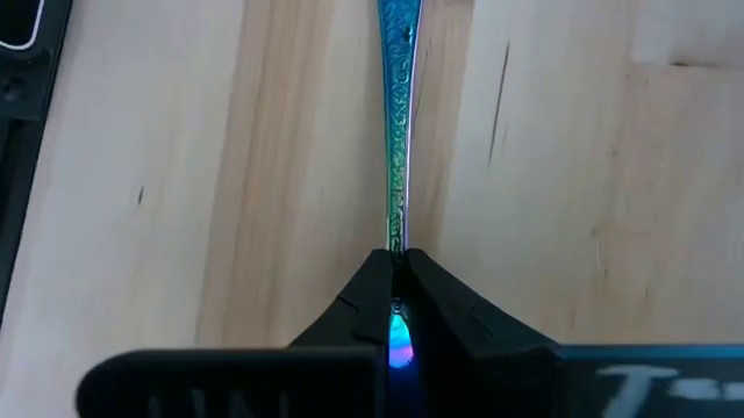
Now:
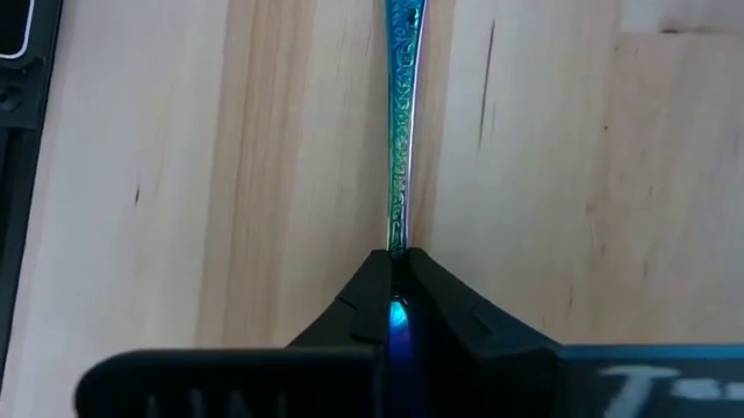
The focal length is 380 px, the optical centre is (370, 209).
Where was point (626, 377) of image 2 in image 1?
on the gripper
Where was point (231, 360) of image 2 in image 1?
on the gripper
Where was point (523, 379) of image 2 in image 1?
on the gripper
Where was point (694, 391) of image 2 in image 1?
on the gripper
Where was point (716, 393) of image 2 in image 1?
on the gripper
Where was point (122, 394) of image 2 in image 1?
on the gripper
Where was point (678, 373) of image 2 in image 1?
on the gripper
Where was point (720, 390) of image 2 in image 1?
on the gripper
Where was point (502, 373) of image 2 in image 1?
on the gripper
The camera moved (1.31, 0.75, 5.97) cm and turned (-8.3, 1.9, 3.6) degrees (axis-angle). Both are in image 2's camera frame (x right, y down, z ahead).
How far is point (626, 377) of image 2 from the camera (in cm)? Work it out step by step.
In image 1: it moves with the camera, so can't triangulate
Depth by eye ≈ 3.6 cm
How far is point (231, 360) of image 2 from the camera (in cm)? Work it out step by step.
In image 1: it moves with the camera, so can't triangulate
Depth by eye ≈ 3.5 cm
